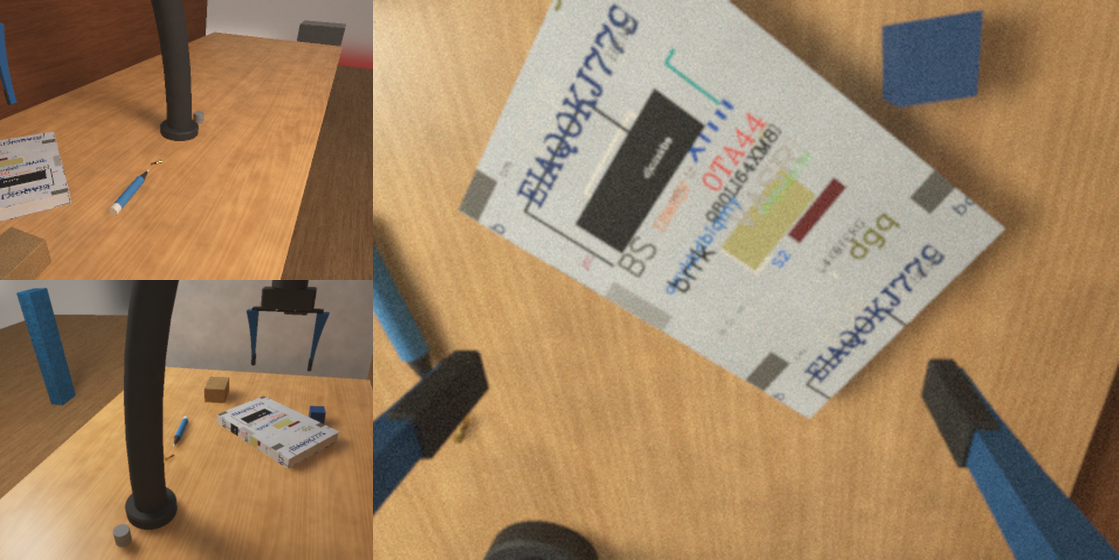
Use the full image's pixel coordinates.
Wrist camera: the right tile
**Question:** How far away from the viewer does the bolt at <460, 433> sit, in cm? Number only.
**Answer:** 33.5

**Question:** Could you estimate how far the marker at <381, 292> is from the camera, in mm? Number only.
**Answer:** 277

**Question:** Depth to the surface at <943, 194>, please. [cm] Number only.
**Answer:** 22.8

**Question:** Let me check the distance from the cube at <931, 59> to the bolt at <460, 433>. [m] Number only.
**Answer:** 0.370

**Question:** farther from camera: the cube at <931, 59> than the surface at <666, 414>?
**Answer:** Nope.

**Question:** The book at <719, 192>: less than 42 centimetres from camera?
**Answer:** Yep.

